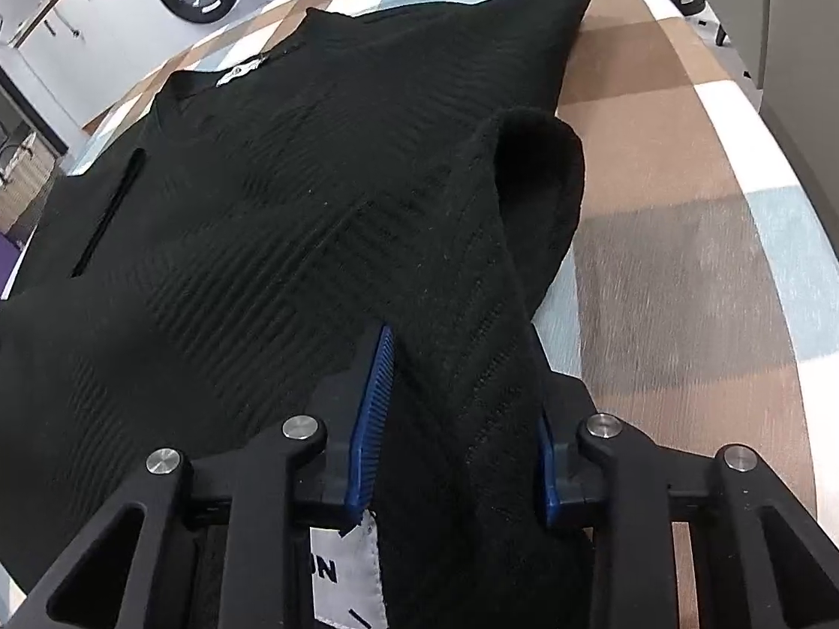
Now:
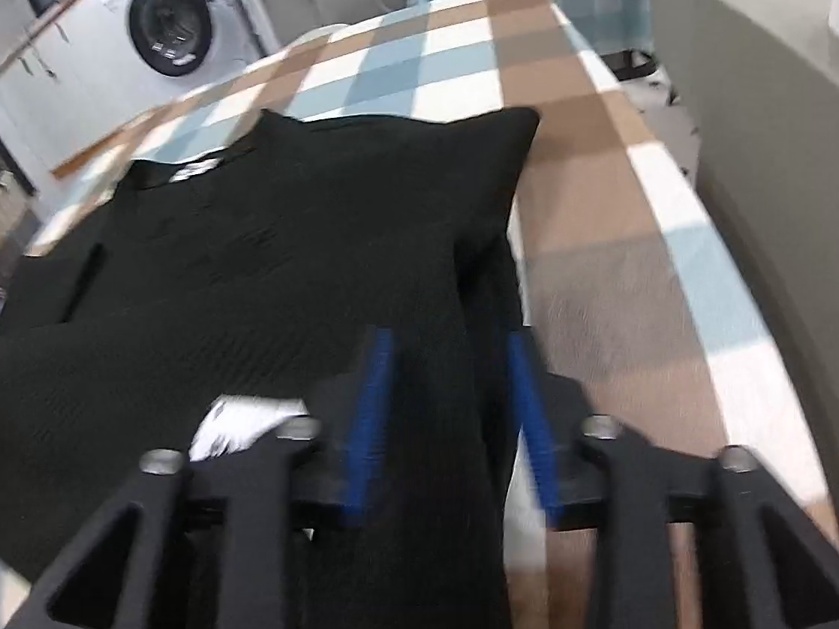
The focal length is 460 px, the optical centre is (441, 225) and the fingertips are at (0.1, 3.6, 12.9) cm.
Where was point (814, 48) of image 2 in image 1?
out of view
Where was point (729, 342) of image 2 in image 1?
[823, 341]
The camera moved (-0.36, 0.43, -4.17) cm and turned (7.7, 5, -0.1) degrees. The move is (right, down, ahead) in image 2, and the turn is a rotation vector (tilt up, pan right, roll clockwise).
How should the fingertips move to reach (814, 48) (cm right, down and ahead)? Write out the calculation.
Same point in image 1: out of view, so can't triangulate
Depth ~ 17.0 cm
Right of the camera ~ 19.9 cm
Down from the camera ~ -9.4 cm
From the fingertips = (right, down, depth) - fingertips = (19.9, -9.4, 17.0) - (0.1, 3.6, 12.9) = (19.8, -13.0, 4.1) cm
Between the fingers? no
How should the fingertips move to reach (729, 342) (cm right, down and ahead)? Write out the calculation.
Same point in image 1: (823, 341)
Lens distortion: too large to triangulate
Depth ~ 14.1 cm
Right of the camera ~ 10.6 cm
Down from the camera ~ 4.3 cm
From the fingertips = (right, down, depth) - fingertips = (10.6, 4.3, 14.1) - (0.1, 3.6, 12.9) = (10.5, 0.7, 1.2) cm
Between the fingers? no
